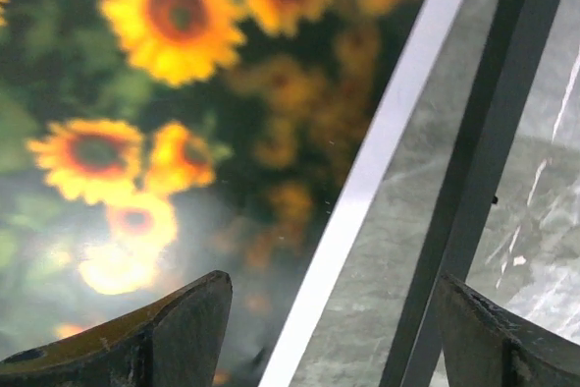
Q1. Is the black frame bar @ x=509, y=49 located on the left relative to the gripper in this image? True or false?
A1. False

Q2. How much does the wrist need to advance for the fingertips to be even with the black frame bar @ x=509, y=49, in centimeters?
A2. 13 centimeters

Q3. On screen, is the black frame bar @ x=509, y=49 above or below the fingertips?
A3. Above

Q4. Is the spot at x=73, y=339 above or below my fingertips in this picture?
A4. Below

